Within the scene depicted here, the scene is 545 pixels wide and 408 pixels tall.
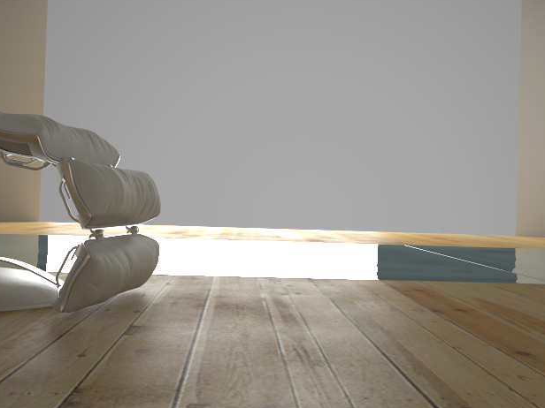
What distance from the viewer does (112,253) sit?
1611 mm

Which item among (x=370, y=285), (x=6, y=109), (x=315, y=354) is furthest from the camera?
(x=6, y=109)

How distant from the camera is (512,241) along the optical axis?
6.07 metres

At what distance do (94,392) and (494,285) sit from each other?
1.71 m

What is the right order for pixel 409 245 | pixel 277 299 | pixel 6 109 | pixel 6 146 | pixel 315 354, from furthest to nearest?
1. pixel 6 109
2. pixel 409 245
3. pixel 277 299
4. pixel 6 146
5. pixel 315 354

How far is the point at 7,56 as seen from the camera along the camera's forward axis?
24.3 ft

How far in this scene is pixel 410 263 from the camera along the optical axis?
3.25 metres

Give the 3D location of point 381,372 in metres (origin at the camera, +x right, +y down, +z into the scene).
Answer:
(0.15, 0.23, 1.08)

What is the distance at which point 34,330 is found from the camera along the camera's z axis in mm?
1352

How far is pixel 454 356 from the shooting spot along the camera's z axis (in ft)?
3.98

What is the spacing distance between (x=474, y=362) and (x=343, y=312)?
21.4 inches

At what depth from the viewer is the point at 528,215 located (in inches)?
299

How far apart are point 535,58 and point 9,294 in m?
6.92

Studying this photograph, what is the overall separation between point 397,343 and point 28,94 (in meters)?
6.71

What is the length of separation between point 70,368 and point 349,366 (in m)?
0.38

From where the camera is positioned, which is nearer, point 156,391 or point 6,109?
point 156,391

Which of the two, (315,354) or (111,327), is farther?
(111,327)

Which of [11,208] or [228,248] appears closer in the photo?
[228,248]

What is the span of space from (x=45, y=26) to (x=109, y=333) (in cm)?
662

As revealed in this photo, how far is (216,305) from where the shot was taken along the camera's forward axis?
1752mm

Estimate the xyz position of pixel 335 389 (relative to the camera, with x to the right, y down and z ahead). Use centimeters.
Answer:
(8, 23, 98)

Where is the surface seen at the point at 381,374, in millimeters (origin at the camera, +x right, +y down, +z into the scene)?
(149, 232, 1070)

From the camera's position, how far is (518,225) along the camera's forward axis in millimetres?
7580
